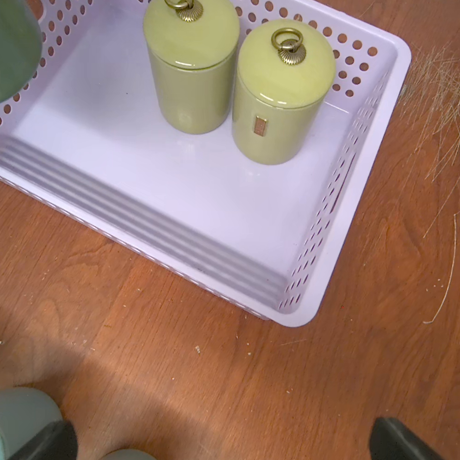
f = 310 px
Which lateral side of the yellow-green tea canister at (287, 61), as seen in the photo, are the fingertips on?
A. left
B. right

A

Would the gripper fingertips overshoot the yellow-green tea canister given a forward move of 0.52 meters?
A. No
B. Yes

B

